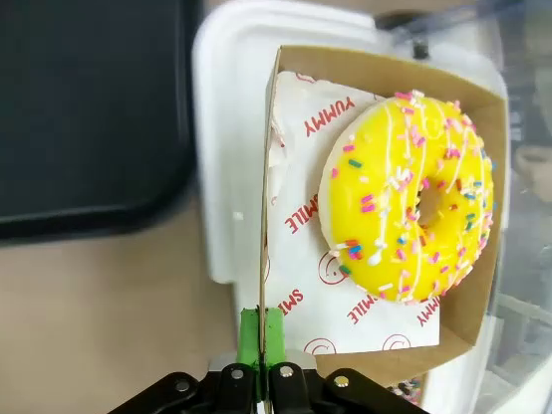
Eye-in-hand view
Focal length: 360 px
the spot at pixel <371, 144> depth estimate:
14.8 cm.
the spot at pixel <36, 41> camera range:
17.7 cm.
the spot at pixel <412, 124> depth from viewpoint:
14.9 cm.
depth at the spot at pixel <171, 55>:
20.9 cm.
farther item, the spot at pixel <435, 412> vs the spot at pixel <279, 403>:
The spot at pixel <435, 412>.
camera-to-spot at pixel <241, 141> distance:
23.0 cm.
measured distance the spot at pixel <279, 403> to the spot at pixel <435, 412>:
38.1 cm.
